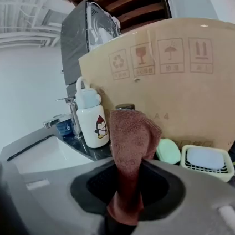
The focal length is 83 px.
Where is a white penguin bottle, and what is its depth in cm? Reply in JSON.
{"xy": [90, 122], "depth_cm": 22.2}
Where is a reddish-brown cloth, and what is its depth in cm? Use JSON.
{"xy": [130, 143], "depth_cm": 8.7}
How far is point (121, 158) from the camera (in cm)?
8.6
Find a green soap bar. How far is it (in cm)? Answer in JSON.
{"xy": [168, 150], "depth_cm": 18.0}
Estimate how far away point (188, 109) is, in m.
0.162
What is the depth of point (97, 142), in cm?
24.1
